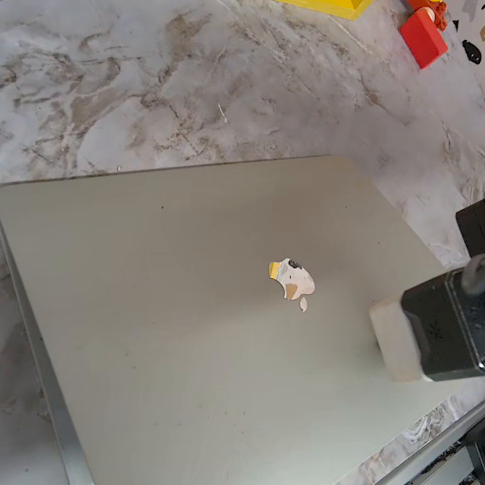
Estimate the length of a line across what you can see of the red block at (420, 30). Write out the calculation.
Real size ≈ 5.7 cm
Edges: (412, 16), (436, 58)
Size in pixels = √((436 − 412)² + (58 − 16)²) = 48 px
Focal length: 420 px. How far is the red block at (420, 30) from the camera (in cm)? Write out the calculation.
Depth = focal length × real size / size in pixels = 420 × 5.7 / 48 = 49.9 cm
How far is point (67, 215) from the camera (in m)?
0.22
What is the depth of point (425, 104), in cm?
51.9
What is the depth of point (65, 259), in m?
0.20
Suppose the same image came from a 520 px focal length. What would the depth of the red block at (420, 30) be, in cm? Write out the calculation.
Depth = focal length × real size / size in pixels = 520 × 5.7 / 48 = 61.8 cm
